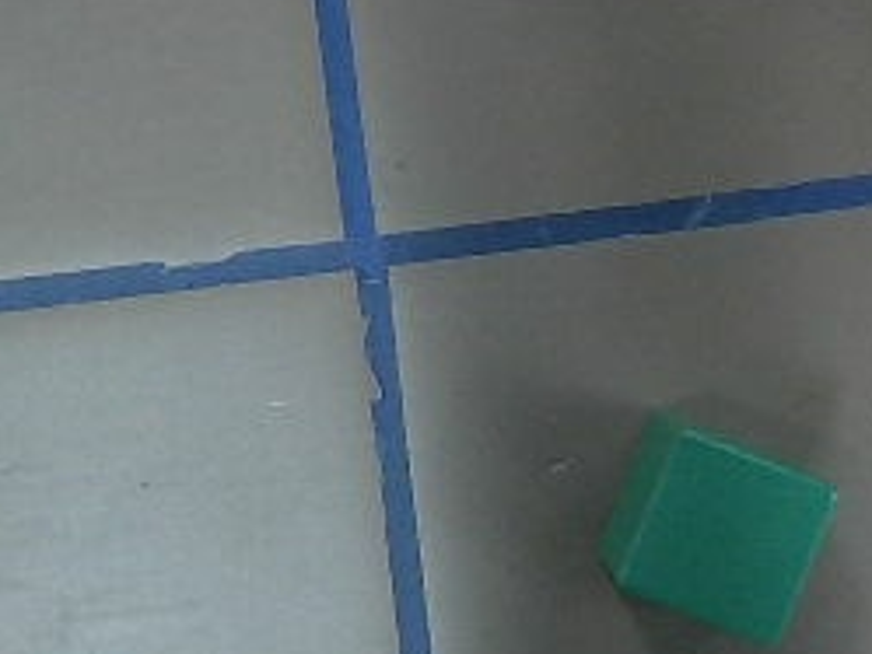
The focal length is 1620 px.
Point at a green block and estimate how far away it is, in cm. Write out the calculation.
Pixel: (719, 533)
Edge pixels: (625, 495), (810, 569)
Apparent span = √((810 − 625)² + (569 − 495)²) = 199 px
Real span ≈ 5.5 cm
Distance = focal length × real span ÷ apparent span = 1620 × 5.5 ÷ 199 = 44.8 cm
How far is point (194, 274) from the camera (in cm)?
50.7
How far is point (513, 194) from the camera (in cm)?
50.2
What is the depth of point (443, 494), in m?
0.509
